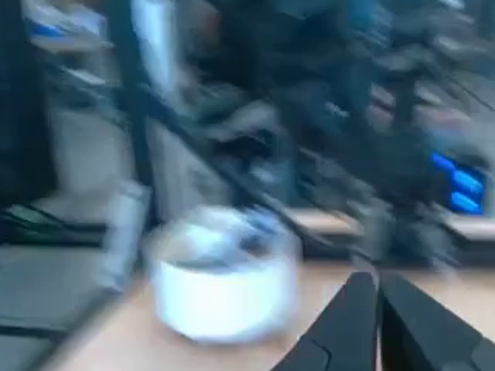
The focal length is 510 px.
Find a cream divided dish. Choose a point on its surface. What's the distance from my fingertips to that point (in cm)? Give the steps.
Where the fingertips would meet: pixel (368, 303), depth ≈ 10.9 cm
Cream divided dish: pixel (223, 260), depth ≈ 50.7 cm
Forward = object depth − fingertip depth = 50.7 − 10.9 = 39.8 cm
Right of the fingertips ≈ -10.7 cm
Down from the fingertips ≈ 2.5 cm
Total distance = √(forward² + right² + down²) = √(39.8² + (-10.7)² + 2.5²) = 41.3 cm
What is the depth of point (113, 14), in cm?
64.8
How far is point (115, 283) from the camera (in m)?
0.64
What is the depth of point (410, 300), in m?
0.09
